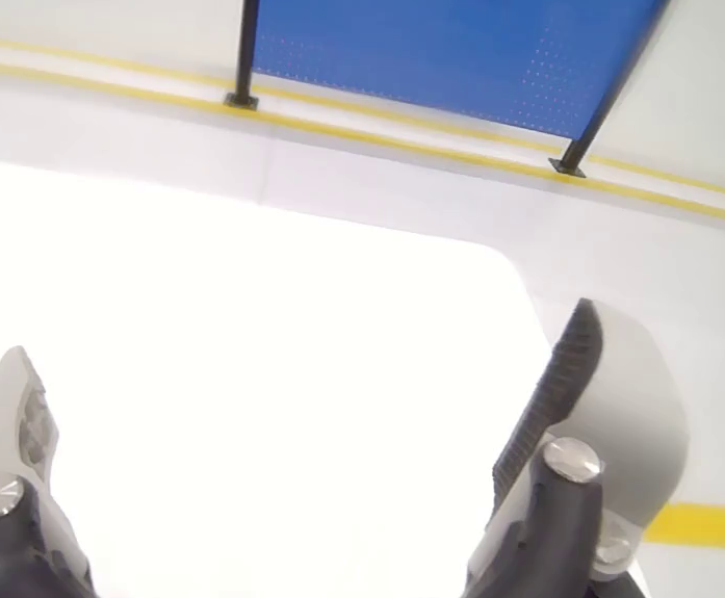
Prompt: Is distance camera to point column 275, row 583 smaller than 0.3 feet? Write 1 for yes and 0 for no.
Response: 0

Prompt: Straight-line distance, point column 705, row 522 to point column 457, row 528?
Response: 4 feet

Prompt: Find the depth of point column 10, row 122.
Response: 5 feet

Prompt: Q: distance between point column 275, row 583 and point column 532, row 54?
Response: 8 feet

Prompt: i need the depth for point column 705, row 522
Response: 4 feet

